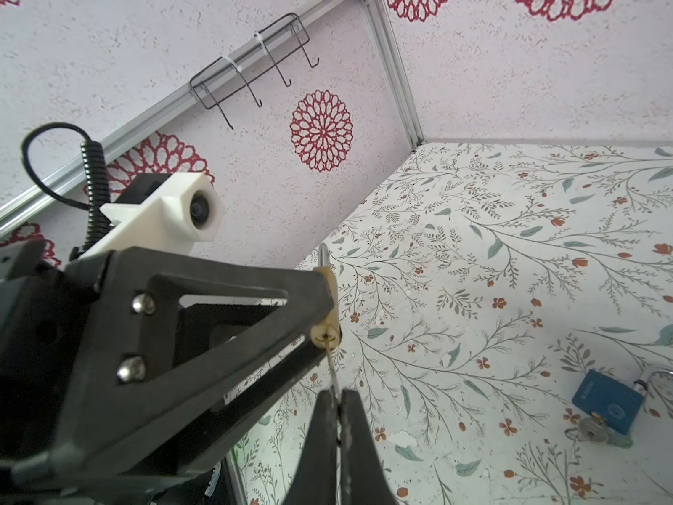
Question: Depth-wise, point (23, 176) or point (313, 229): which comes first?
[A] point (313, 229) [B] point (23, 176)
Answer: B

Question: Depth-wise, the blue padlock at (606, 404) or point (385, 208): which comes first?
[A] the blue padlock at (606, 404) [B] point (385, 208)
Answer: A

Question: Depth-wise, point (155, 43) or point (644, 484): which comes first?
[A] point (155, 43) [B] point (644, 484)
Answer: B

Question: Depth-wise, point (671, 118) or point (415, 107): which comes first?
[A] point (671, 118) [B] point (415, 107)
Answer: A

